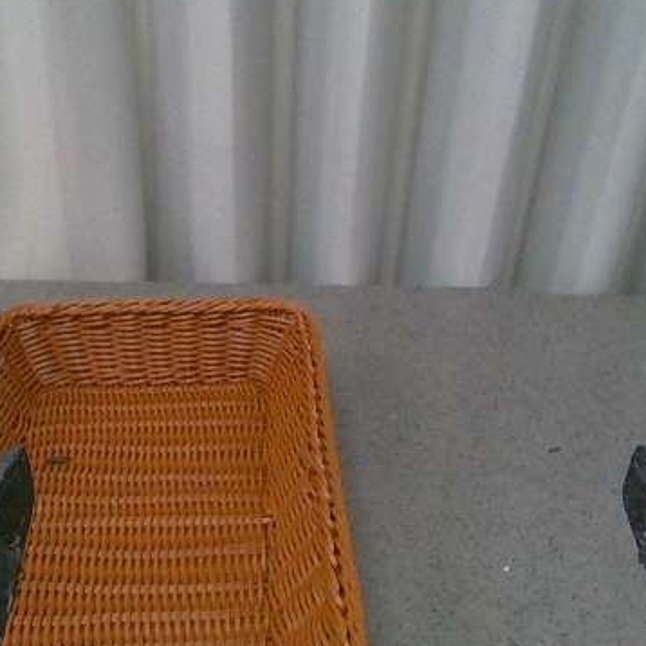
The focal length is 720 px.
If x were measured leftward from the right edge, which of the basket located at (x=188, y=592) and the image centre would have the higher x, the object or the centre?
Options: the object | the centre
the object

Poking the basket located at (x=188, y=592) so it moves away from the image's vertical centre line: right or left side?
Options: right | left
right

